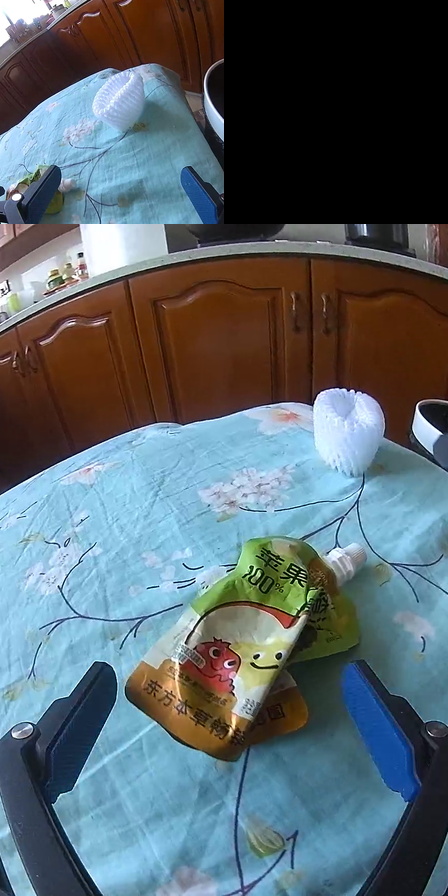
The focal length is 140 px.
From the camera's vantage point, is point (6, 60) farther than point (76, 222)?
Yes

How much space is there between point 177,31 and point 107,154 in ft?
2.08

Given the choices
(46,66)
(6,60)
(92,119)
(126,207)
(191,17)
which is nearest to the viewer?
(126,207)

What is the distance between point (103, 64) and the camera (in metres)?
1.12

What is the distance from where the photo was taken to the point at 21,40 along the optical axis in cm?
132.3

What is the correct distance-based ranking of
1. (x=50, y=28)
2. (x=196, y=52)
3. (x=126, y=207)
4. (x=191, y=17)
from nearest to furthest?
(x=126, y=207)
(x=191, y=17)
(x=196, y=52)
(x=50, y=28)

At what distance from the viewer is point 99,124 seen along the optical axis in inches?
9.35

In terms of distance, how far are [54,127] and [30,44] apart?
1.32m

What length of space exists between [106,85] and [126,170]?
0.12 metres

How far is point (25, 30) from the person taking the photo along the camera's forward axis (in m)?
1.30

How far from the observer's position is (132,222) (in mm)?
112

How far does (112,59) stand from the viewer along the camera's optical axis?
1010 mm

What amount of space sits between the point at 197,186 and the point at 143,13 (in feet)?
2.42

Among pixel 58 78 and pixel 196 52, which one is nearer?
pixel 196 52

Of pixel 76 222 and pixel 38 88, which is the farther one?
pixel 38 88

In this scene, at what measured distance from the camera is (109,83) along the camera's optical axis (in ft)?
0.66

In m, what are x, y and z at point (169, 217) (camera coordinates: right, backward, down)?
(0.053, -0.099, 0.098)

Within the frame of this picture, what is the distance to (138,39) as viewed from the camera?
2.397 feet

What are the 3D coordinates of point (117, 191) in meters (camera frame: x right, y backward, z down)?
(0.006, -0.143, 0.088)

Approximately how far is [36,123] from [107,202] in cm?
30.8

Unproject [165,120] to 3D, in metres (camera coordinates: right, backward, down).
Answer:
(0.071, -0.182, 0.011)

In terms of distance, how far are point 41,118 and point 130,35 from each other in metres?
0.66

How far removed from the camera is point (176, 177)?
12.5 cm
